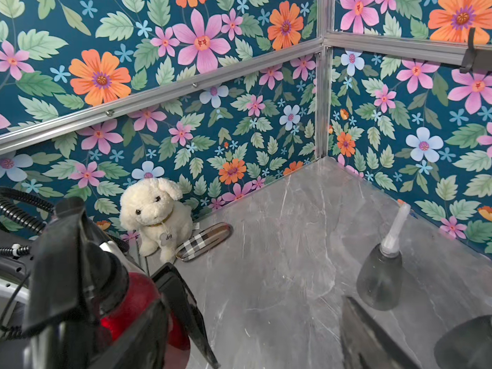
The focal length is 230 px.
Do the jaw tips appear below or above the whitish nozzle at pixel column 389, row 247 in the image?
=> below
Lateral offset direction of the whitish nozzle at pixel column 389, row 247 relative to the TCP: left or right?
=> right
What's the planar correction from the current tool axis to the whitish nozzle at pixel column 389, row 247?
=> right: 25.3 centimeters and down: 20.4 centimeters
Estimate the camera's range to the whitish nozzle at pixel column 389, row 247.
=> 42.0 centimeters
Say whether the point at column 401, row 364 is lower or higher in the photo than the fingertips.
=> lower
